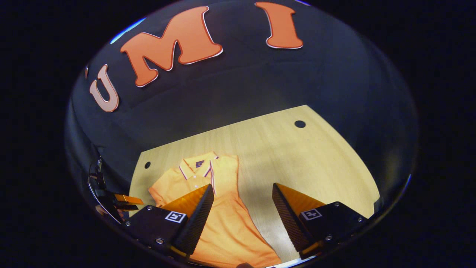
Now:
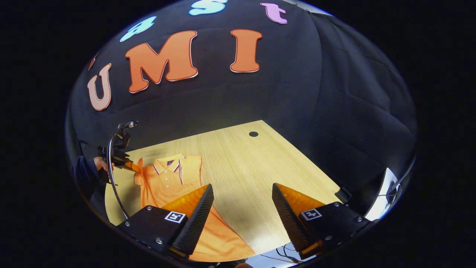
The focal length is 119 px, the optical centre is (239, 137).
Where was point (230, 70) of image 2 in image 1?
[267, 45]
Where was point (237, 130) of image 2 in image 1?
[279, 119]
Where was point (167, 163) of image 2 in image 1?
[196, 164]
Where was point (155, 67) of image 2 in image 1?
[161, 53]
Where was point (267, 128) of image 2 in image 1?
[314, 116]
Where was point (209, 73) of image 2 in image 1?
[238, 50]
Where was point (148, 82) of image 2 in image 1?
[157, 70]
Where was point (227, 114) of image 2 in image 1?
[267, 99]
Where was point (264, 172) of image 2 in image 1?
[314, 180]
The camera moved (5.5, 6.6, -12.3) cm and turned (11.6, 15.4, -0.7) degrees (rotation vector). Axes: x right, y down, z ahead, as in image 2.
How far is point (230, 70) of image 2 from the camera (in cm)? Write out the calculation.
Match in image 1: (267, 45)
Lens distortion: too large to triangulate
Estimated depth ≈ 49.6 cm
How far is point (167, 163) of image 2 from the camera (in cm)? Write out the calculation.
Match in image 1: (196, 164)
Lens distortion: too large to triangulate
Estimated depth ≈ 48.5 cm
